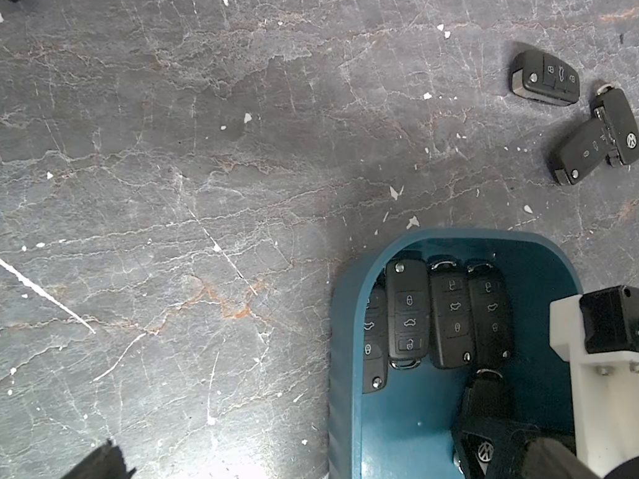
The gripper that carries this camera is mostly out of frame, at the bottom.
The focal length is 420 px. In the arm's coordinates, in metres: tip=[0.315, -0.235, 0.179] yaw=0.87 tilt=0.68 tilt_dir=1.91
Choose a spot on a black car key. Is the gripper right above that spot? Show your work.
Black car key: at (485, 282)
Spot straight below the gripper: (220, 359)
Gap right in the image ≈ 0.180 m
Gap up in the image ≈ 0.042 m
Image right, in the arm's axes = (cos(yaw), sin(yaw)) = (cos(0.87), sin(0.87)) = (0.645, 0.764)
Image up, in the arm's axes = (-sin(yaw), cos(yaw)) = (-0.764, 0.645)
Move = gap right * image right + gap up * image up = 0.180 * (0.645, 0.764) + 0.042 * (-0.764, 0.645) = (0.084, 0.165) m
Target = tip + move = (0.315, -0.235) + (0.084, 0.165) = (0.399, -0.070) m
Distance to move = sqrt(0.084^2 + 0.165^2) = 0.185 m
Lined up (within 0.02 m)? 0.185 >= 0.02, so no
